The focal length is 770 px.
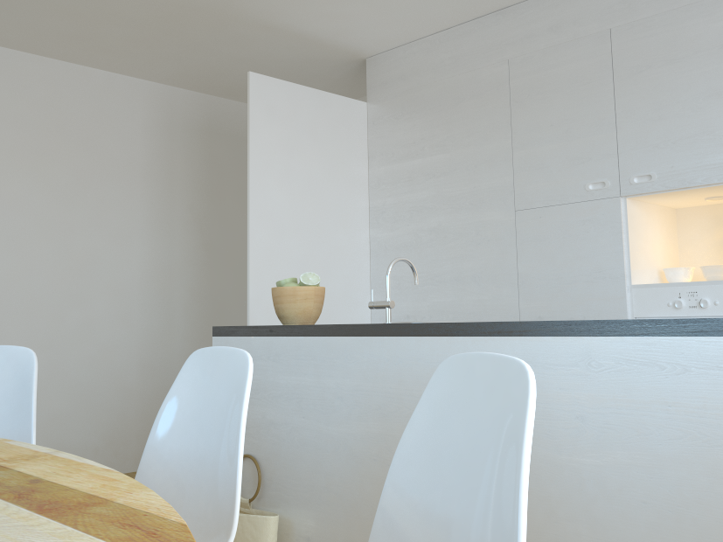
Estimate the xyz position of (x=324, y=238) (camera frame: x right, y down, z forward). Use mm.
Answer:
(-224, -200, 4697)

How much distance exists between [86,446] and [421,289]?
93.1 inches

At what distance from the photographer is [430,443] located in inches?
50.0

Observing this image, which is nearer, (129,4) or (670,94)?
(670,94)

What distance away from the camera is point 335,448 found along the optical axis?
2.53 meters

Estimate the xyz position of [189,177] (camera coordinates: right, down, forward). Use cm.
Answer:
(-127, -68, 562)

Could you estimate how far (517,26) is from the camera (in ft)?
13.9

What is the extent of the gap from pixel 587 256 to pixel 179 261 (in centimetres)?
293

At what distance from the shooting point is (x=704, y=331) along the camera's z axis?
67.9 inches

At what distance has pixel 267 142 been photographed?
174 inches

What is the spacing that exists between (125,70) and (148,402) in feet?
7.47

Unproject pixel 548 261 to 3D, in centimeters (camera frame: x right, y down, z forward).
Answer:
(97, -5, 405)

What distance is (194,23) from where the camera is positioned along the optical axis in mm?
4397

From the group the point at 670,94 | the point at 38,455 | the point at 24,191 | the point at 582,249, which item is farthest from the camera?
the point at 24,191

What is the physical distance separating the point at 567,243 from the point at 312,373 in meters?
1.89

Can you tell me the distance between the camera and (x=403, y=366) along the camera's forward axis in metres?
2.34

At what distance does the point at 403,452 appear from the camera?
4.29ft

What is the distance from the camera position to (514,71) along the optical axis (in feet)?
13.9

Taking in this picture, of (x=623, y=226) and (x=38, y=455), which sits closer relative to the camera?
(x=38, y=455)

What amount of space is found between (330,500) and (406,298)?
2.30 m

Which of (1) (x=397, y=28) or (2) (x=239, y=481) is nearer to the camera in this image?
(2) (x=239, y=481)

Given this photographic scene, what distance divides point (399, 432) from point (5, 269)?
3286mm

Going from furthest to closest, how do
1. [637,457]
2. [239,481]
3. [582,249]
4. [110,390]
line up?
[110,390]
[582,249]
[637,457]
[239,481]
